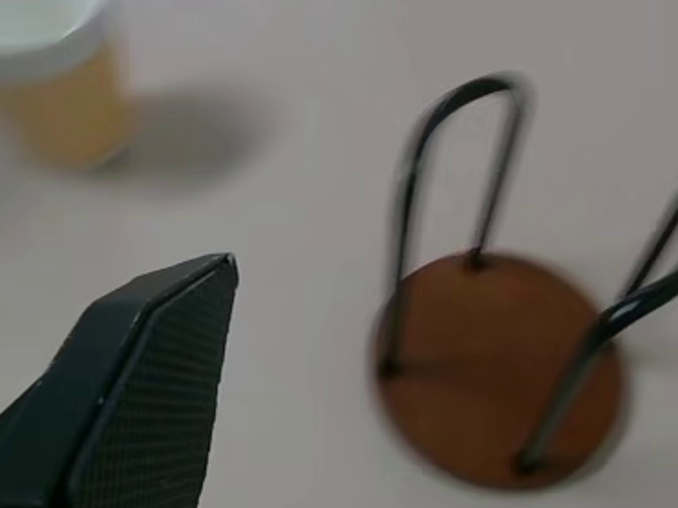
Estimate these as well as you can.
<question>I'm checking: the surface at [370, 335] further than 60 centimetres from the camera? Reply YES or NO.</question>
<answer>NO</answer>
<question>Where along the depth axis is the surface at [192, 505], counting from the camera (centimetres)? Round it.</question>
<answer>9 centimetres</answer>
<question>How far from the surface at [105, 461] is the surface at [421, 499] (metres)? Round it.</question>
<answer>0.22 metres</answer>
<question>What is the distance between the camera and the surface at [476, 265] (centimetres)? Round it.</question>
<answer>31 centimetres</answer>
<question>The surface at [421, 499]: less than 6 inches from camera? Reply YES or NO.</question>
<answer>NO</answer>
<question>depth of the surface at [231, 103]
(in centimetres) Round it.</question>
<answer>38 centimetres</answer>
